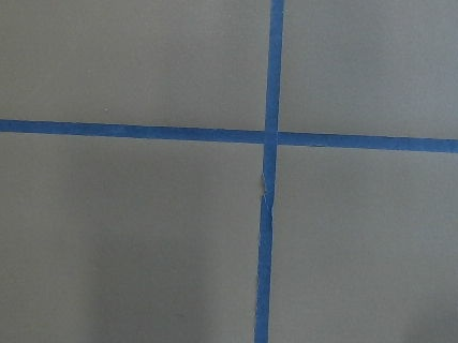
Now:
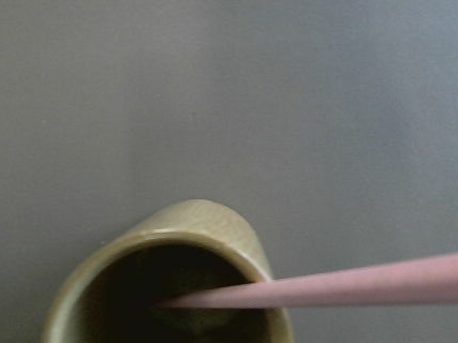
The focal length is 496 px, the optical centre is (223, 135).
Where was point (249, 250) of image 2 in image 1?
out of view
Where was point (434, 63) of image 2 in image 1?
out of view
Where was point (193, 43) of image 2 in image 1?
out of view
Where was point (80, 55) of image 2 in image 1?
[373, 241]
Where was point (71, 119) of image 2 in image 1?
[359, 292]
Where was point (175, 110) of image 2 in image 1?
[445, 300]
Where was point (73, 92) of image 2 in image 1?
[363, 271]
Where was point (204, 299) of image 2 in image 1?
out of view
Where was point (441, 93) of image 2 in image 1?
out of view
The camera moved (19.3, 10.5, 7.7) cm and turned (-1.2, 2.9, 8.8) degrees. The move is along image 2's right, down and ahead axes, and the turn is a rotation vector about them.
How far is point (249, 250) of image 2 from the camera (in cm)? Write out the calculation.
Same point in image 1: out of view, so can't triangulate
Depth ≈ 18.9 cm
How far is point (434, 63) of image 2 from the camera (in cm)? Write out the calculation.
Same point in image 1: out of view, so can't triangulate
Depth ≈ 30.3 cm
